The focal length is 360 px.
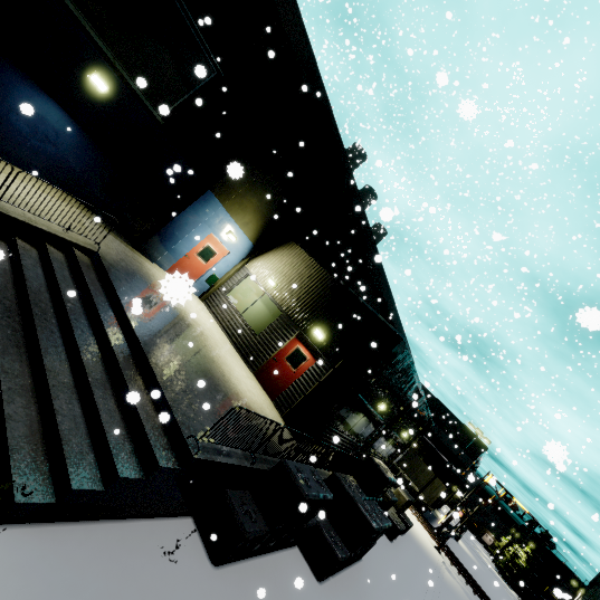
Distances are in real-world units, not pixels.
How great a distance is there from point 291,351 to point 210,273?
546cm

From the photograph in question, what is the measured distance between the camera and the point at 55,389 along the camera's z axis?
5.78m

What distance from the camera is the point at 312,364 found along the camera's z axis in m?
13.4

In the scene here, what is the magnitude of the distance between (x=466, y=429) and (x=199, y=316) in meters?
40.8

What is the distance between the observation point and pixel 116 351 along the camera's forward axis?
23.3 feet

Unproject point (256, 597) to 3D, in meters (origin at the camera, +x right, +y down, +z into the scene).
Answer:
(-0.81, 5.67, 6.95)

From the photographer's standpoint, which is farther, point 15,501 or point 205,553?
point 205,553

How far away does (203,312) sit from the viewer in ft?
50.6

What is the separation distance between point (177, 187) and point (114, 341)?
800cm

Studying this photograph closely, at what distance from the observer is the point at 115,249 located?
447 inches

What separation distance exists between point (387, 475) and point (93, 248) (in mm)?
11712

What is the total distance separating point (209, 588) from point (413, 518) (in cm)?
3232

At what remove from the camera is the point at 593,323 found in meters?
2.22

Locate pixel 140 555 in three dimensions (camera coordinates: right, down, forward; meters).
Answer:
(-2.37, 3.82, 5.54)

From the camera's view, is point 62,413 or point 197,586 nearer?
point 62,413

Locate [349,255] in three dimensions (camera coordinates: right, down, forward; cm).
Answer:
(304, -272, 2155)

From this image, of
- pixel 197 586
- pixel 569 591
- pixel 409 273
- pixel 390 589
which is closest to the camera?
pixel 197 586

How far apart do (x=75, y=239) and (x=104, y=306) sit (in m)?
2.51

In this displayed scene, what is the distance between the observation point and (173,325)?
10399mm

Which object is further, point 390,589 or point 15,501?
point 390,589

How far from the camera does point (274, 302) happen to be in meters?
15.4

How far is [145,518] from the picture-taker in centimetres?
618

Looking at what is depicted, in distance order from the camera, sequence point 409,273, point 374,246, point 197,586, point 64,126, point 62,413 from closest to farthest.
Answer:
1. point 62,413
2. point 197,586
3. point 409,273
4. point 64,126
5. point 374,246
